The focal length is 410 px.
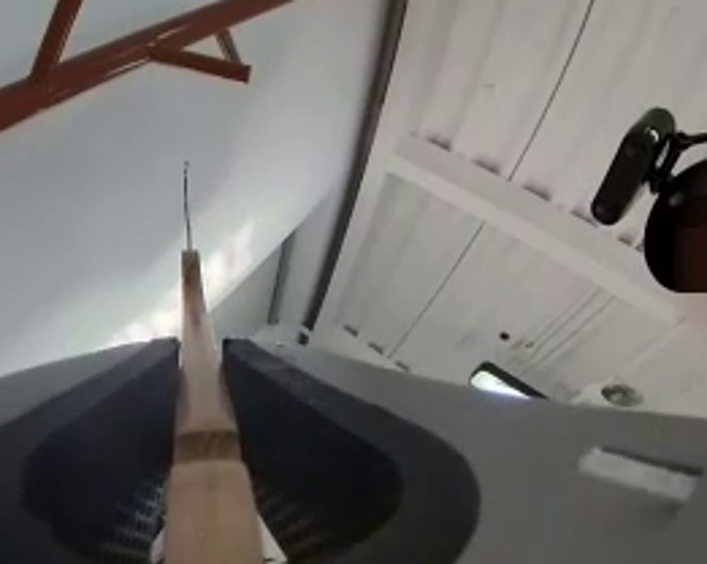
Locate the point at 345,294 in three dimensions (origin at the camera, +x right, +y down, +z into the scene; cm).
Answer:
(-5.1, 7.9, 278.9)

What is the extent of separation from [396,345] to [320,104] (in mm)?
2042

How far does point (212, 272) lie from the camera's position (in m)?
1.297

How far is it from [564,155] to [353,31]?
96.6cm

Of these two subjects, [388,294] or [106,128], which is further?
[388,294]

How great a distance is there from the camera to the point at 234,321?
2.483m

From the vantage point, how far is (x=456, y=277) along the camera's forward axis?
231.2cm

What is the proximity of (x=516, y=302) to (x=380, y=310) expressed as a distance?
89.1 cm

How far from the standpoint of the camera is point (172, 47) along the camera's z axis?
290mm

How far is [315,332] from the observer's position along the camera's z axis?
3227mm

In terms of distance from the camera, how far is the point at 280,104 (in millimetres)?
1069

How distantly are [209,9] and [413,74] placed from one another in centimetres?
133.5

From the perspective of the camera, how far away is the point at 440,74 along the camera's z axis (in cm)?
157.2

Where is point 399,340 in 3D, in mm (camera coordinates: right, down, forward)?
(309, 390, 2964)

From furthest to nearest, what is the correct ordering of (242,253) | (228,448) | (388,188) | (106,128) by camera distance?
(388,188)
(242,253)
(106,128)
(228,448)

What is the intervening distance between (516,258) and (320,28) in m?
1.440

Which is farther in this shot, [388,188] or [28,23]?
[388,188]

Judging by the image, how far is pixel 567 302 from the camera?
2.072 metres

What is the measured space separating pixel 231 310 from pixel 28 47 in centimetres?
206.7

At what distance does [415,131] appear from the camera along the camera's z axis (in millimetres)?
1822

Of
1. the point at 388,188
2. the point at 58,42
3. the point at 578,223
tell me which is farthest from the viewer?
the point at 388,188

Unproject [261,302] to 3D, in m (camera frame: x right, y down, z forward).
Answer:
(-0.595, 0.148, 2.755)

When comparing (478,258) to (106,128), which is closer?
(106,128)
